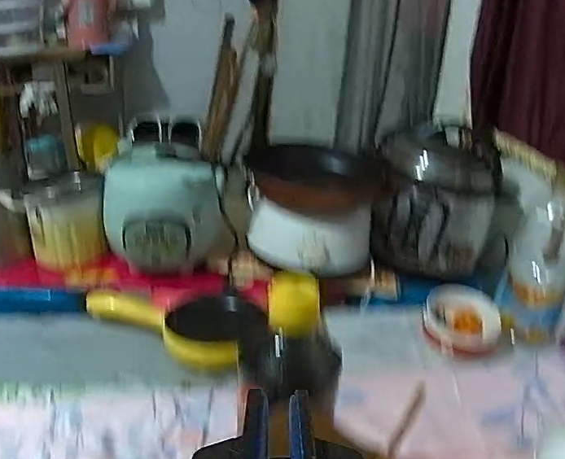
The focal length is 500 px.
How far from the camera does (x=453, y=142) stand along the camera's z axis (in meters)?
0.93

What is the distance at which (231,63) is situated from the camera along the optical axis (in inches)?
87.11

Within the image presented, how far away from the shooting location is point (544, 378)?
0.62 m

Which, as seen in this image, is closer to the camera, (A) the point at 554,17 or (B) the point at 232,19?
(A) the point at 554,17

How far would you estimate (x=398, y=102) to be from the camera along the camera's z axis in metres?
2.19

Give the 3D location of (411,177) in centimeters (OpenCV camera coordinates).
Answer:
(23.0, -9.6, 87.5)

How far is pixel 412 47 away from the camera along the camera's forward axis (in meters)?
2.14

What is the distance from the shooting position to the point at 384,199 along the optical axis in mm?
918

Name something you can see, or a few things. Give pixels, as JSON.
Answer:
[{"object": "holder", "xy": [361, 450]}]

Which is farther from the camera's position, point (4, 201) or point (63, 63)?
point (63, 63)

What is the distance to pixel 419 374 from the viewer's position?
2.079 feet

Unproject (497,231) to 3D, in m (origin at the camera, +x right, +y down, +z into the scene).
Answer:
(0.436, -0.003, 0.955)

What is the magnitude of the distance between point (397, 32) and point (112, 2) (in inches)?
47.91

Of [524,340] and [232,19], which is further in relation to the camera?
[232,19]

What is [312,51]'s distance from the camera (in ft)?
6.93

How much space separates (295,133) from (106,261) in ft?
4.99

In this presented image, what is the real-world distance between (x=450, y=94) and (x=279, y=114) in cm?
114.0

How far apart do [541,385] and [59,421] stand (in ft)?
2.09
